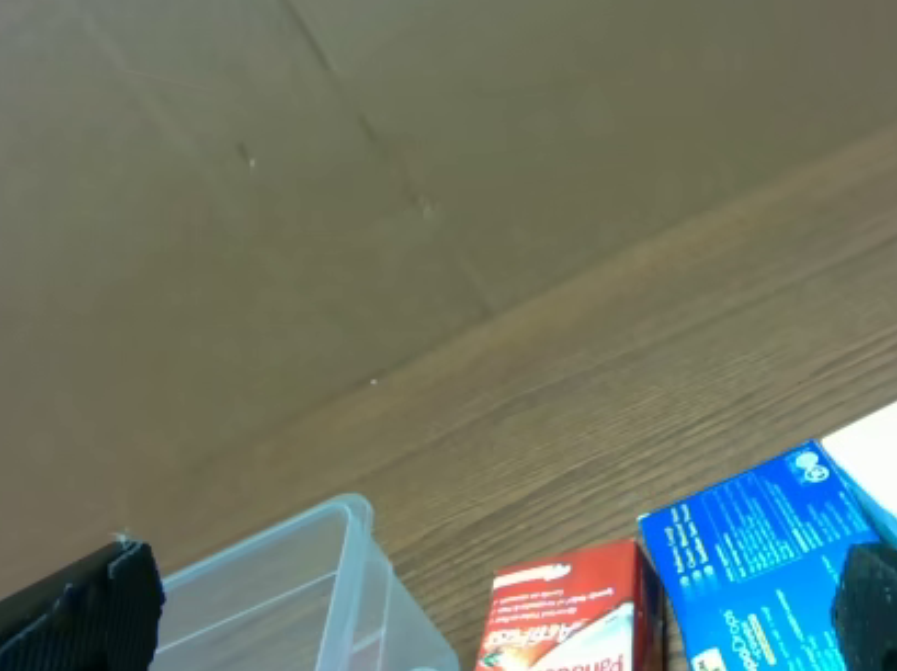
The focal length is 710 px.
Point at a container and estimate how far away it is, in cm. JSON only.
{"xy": [301, 639], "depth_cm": 35.5}
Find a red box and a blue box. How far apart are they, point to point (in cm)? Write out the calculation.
Red box: at (569, 663), depth ≈ 27.0 cm
Blue box: at (748, 542), depth ≈ 27.4 cm
Offset across the image ≈ 8.3 cm
Depth offset = 27.4 - 27.0 = 0.4 cm
Distance = √(offset across the image² + depth offset²) = √(8.3² + 0.4²) = 8.3 cm
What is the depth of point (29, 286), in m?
0.652
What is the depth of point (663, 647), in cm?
28.5
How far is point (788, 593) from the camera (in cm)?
24.7
